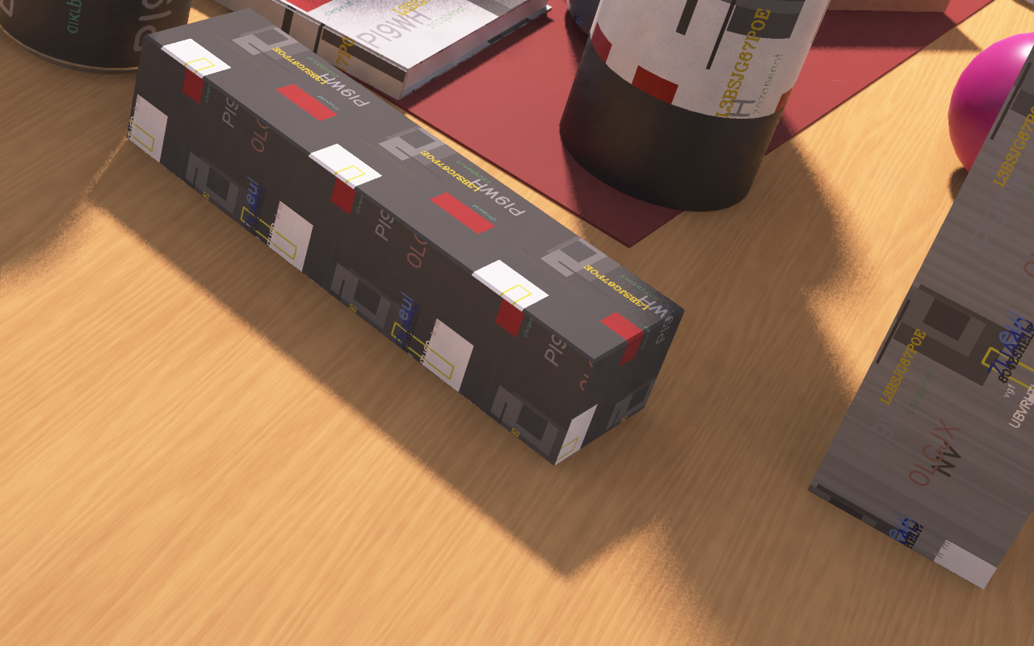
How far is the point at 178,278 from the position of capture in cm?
50.7

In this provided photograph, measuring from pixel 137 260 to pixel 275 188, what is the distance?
46 millimetres

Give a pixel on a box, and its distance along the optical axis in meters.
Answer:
(403, 230), 0.492 meters

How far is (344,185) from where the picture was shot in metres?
0.501

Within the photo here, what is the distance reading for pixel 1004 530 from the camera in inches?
18.99

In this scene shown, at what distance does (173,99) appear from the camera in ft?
1.758

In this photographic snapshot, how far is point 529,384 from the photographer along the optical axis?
18.92 inches

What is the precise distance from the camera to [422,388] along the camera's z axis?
1.632 ft

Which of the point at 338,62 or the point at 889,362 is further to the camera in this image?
the point at 338,62

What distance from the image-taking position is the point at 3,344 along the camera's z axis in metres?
0.463

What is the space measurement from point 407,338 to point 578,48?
0.756 feet

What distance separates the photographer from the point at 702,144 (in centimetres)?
60.0

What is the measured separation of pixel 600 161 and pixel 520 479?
17.3 cm

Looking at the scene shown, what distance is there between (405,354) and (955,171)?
0.298 m

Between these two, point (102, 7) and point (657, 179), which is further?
point (657, 179)

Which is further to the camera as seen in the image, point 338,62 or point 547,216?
point 338,62

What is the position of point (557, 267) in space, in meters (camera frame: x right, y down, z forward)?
(0.012, -0.016, 0.494)

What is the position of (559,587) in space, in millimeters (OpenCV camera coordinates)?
(11, 69, 448)
